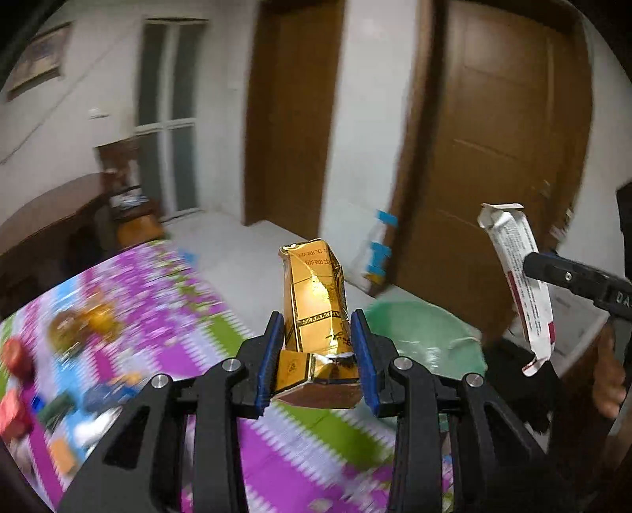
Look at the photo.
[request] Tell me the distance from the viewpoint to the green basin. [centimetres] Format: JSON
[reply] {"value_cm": 41.7}
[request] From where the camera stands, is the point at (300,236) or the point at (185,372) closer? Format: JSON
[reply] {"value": "point at (185,372)"}
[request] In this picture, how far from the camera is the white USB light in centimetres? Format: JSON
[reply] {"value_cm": null}
